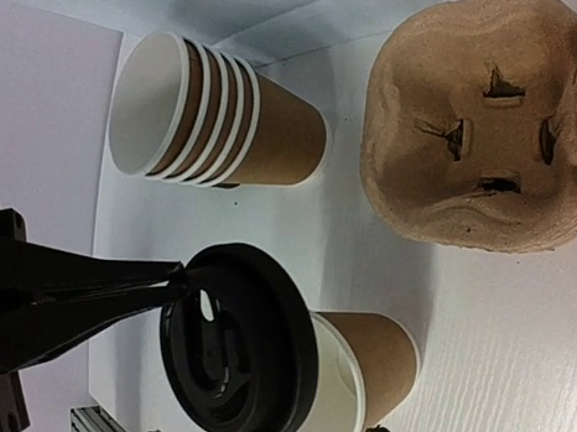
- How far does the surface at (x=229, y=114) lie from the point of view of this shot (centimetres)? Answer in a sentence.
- The surface at (x=229, y=114) has a depth from the camera of 22.8 centimetres.
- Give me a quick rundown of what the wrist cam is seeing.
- A black gripper is reaching in from the left at a black plastic lid, which is in front of a brown paper cup with a white rim. A nested stack of similar cups lies on its side nearby, and there's a molded brown cardboard drink carrier as well. Everything is on a white surface.
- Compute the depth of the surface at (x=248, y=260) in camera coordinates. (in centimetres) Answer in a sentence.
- Seen from the camera, the surface at (x=248, y=260) lies at a depth of 16.3 centimetres.
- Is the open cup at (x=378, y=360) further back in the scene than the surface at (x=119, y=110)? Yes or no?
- no
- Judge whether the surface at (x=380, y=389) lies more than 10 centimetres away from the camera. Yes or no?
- yes
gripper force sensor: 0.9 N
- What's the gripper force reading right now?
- 0.9 N
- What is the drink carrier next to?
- It's next to the stack of nested paper cups.
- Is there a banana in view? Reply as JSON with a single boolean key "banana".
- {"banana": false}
